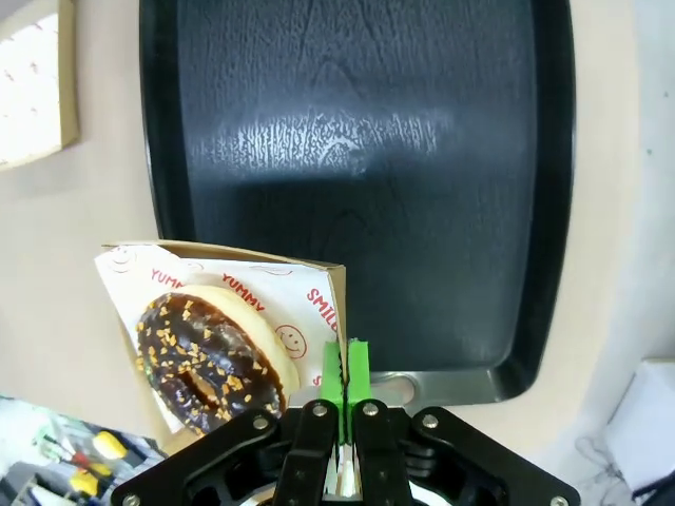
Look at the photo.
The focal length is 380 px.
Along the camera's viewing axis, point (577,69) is 8.4 inches out.
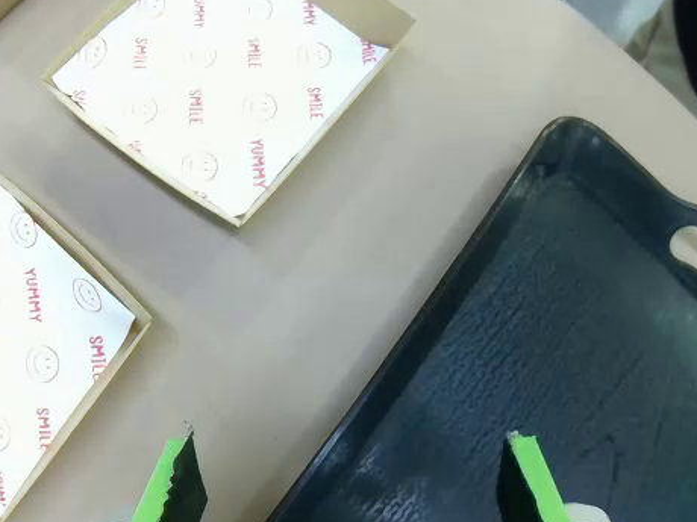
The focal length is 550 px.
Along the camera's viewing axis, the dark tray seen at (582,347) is 10.3 inches out.
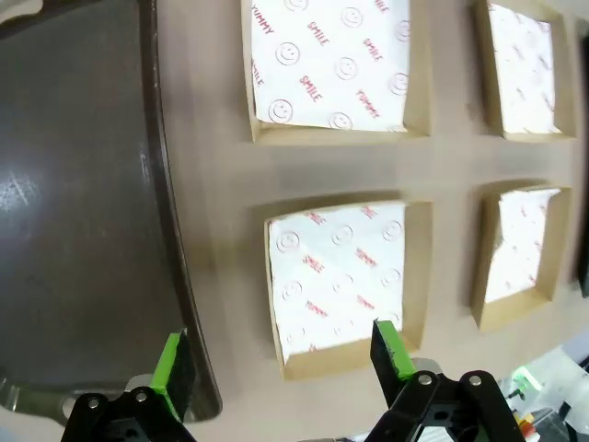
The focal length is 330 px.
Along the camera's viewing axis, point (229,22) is 8.3 inches out.
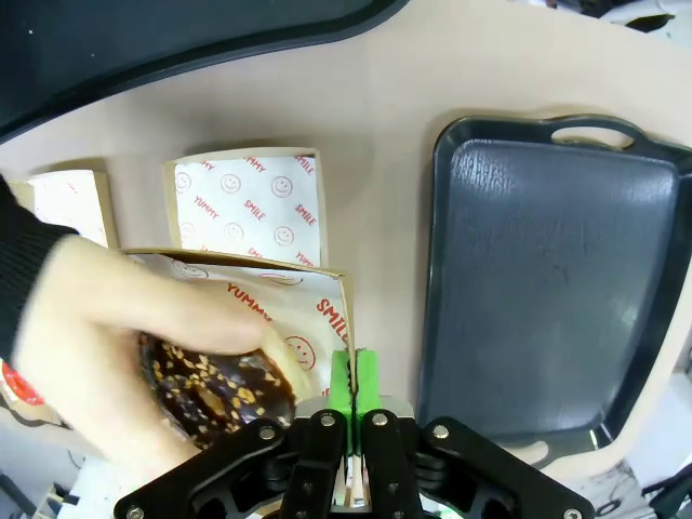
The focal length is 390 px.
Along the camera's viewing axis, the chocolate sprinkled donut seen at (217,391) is 5.7 inches out.
